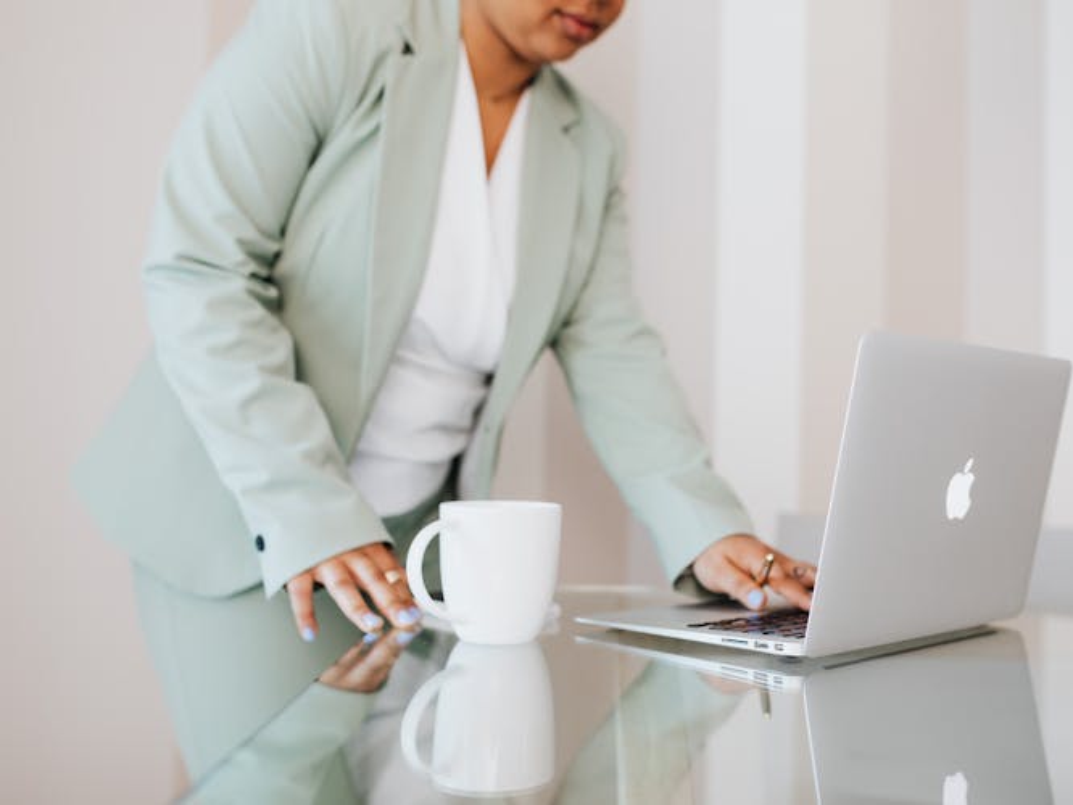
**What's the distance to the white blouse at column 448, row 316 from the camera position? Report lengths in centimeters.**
162.1 centimeters, roughly.

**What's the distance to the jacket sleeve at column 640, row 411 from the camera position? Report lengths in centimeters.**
170.1 centimeters, roughly.

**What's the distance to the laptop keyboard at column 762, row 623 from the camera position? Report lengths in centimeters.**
122.6 centimeters, roughly.

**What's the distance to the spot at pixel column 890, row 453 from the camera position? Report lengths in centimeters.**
110.7 centimeters, roughly.

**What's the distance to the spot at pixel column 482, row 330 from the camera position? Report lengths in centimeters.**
164.4 centimeters, roughly.

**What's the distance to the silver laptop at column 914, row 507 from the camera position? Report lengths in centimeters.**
114.7 centimeters, roughly.

